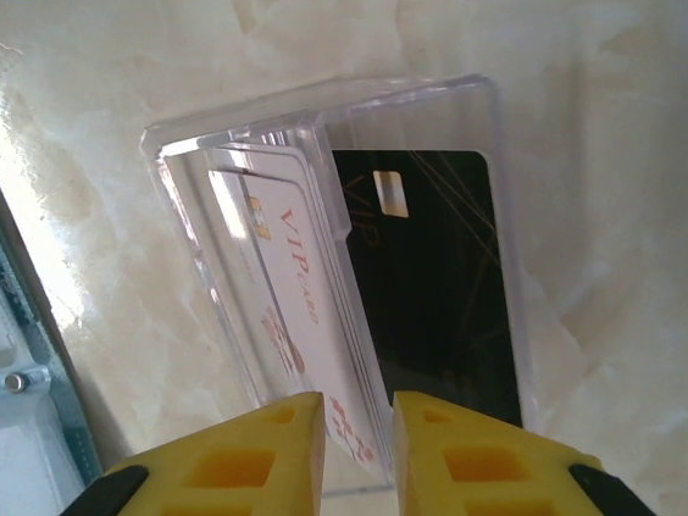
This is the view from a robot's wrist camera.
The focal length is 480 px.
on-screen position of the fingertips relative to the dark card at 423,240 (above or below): Below.
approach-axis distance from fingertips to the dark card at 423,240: 3 cm.
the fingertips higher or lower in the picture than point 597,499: Higher.
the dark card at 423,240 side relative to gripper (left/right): Right.
